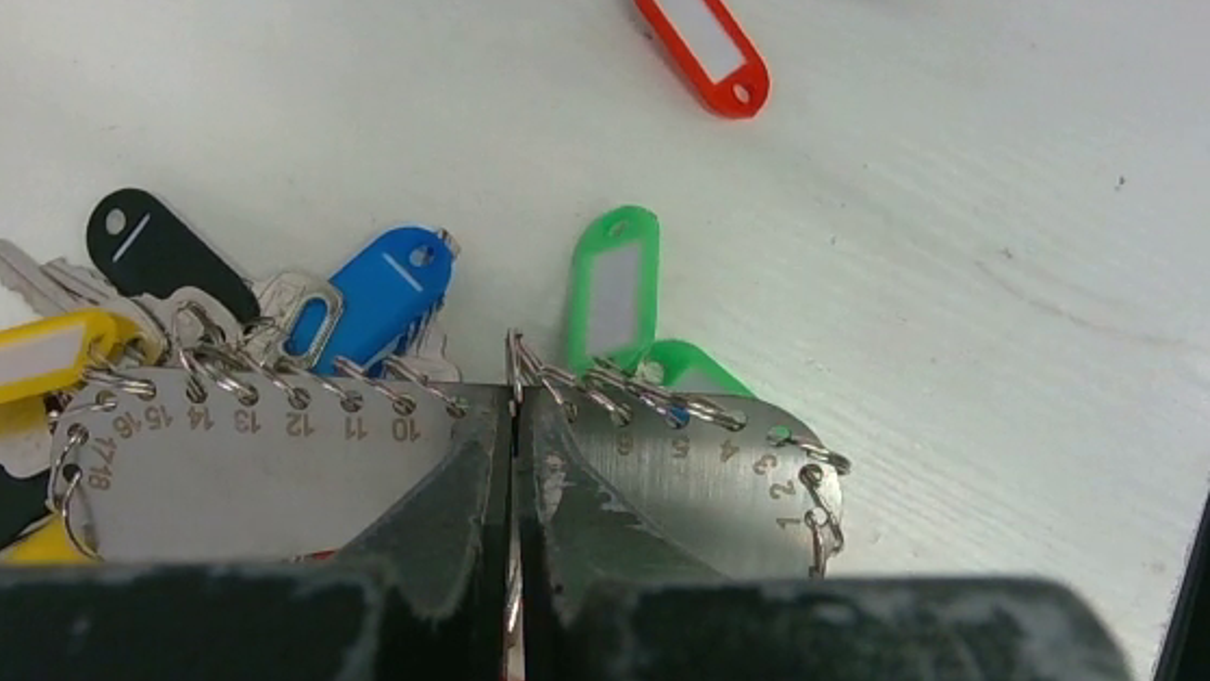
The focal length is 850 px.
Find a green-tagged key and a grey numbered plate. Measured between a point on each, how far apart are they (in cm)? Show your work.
Green-tagged key: at (619, 246), depth ≈ 20.0 cm
Grey numbered plate: at (220, 478), depth ≈ 15.9 cm
Offset in the image plane ≈ 9.2 cm
Depth offset = 20.0 − 15.9 = 4.1 cm
Total distance = √(offset in the image plane² + depth offset²) = √(9.2² + 4.1²) = 10.1 cm
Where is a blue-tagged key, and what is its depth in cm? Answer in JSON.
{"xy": [393, 283], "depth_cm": 19.5}
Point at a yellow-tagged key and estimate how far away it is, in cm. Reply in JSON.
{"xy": [35, 358], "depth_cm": 18.6}
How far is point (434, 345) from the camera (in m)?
0.20
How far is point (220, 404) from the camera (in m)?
0.16
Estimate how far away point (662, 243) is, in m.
0.21
